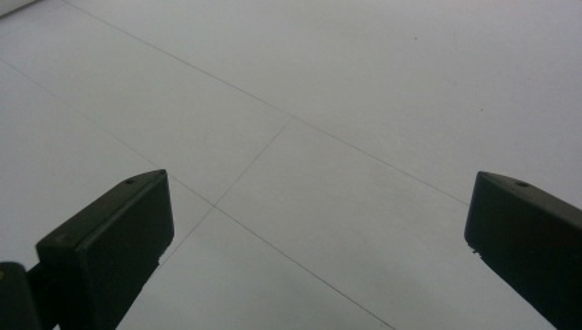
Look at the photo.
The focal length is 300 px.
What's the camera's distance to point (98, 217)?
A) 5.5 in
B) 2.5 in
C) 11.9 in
B) 2.5 in
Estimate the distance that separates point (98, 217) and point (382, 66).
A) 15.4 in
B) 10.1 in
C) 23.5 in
B) 10.1 in
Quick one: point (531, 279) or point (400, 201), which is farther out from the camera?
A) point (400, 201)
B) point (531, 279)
A) point (400, 201)
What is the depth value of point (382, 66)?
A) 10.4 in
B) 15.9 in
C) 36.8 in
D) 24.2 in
A) 10.4 in
